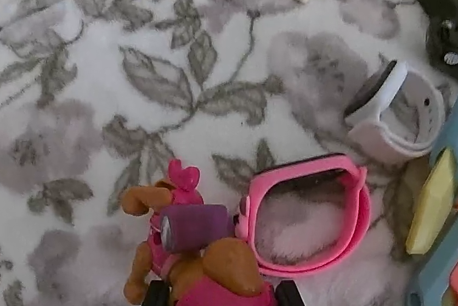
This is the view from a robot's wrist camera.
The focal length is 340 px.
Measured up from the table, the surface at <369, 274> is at 0 inches.
